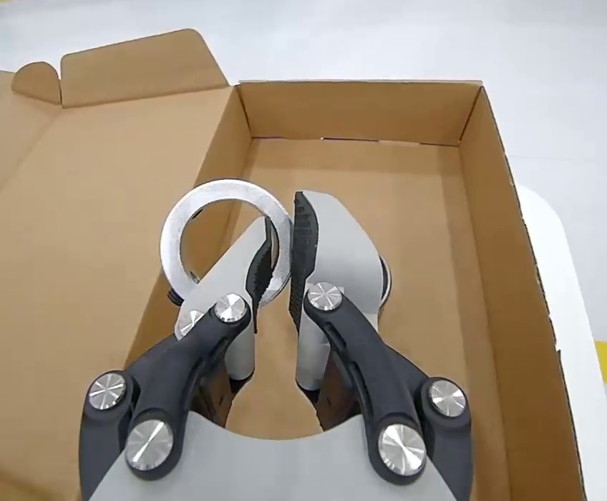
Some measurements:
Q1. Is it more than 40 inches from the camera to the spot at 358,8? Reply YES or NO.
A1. YES

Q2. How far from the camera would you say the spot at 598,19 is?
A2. 59.0 inches

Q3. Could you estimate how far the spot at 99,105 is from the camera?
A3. 13.2 inches

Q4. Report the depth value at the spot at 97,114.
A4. 12.8 inches

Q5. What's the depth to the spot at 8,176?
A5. 11.7 inches

